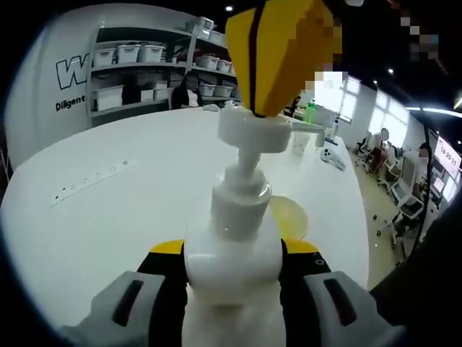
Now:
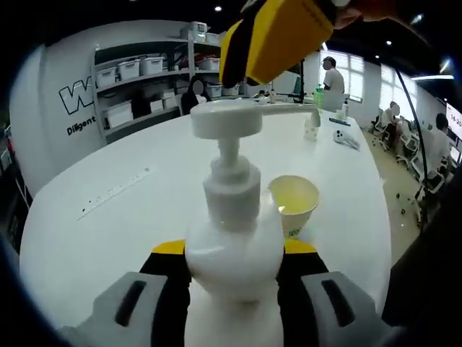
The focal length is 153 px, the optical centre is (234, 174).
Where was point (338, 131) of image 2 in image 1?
[326, 150]
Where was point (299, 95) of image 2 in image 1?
[290, 108]
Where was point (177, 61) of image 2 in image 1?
[176, 53]
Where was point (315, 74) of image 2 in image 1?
[311, 90]
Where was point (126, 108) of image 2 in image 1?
[117, 92]
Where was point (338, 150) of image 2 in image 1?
[323, 168]
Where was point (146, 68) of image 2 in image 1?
[144, 55]
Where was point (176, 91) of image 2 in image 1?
[169, 83]
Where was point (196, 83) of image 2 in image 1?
[191, 79]
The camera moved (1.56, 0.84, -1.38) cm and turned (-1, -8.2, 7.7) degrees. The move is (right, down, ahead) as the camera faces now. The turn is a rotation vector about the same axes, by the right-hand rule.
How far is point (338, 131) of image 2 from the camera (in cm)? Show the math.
Match in image 1: (326, 150)
Lens distortion: too large to triangulate
Depth by eye ≈ 52.5 cm
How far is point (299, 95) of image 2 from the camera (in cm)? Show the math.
Match in image 1: (290, 108)
Lens distortion: too large to triangulate
Depth by eye ≈ 177.6 cm
